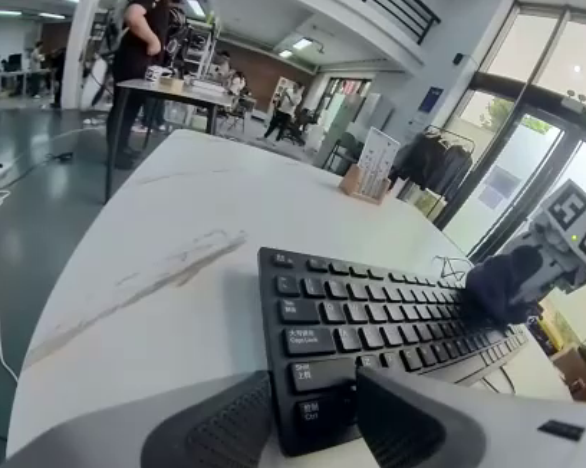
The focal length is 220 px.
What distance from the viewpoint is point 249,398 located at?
0.07 meters

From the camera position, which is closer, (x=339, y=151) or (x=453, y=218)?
(x=453, y=218)

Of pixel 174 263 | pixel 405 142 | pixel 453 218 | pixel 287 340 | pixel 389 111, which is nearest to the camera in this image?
pixel 287 340

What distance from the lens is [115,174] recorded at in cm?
147.4

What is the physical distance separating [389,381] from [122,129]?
2178mm

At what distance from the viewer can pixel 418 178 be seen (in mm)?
2718

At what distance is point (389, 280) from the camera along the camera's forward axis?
0.15 meters

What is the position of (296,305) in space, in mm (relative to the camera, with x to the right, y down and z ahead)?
(2, 37, 110)

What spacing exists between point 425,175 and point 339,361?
3.20m

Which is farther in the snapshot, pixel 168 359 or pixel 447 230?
pixel 447 230

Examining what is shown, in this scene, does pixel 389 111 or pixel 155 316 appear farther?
pixel 389 111

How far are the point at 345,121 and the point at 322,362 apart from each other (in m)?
4.89

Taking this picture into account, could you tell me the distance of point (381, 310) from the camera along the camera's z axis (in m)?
0.12

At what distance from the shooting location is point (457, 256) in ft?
1.45

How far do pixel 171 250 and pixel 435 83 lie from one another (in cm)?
430.4

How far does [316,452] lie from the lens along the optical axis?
7.4 cm

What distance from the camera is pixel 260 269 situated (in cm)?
12.6

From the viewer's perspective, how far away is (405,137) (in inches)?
126.95

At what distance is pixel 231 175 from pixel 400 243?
0.932 feet

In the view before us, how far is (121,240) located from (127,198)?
6.1 cm

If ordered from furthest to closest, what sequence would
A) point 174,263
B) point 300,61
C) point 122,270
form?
point 300,61 → point 174,263 → point 122,270

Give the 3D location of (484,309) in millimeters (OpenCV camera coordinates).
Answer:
(255, 94, 214)

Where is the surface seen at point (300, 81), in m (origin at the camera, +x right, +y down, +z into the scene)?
(0.187, -4.899, 6.297)
